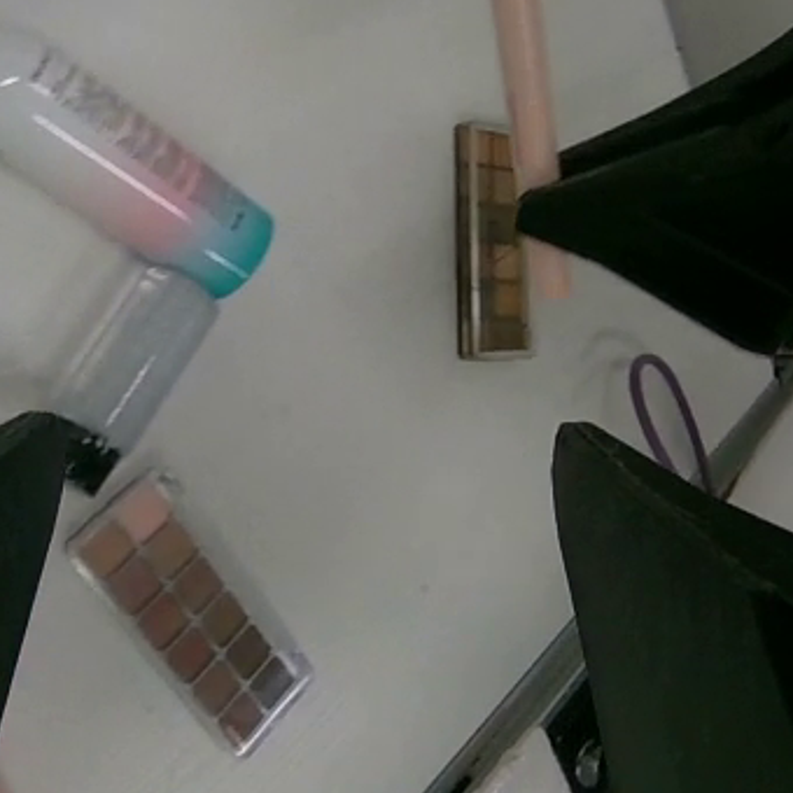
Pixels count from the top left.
Tell me how wide the eyeshadow palette at column 213, row 637 is. A rough figure will do. Tell me briefly. Answer: Maybe 5 centimeters.
If you measured straight from the eyeshadow palette at column 213, row 637 to the bottle at column 5, row 85 with a ruler, what would you get? A rough figure will do. Tell me briefly. Answer: Roughly 24 centimeters in a straight line.
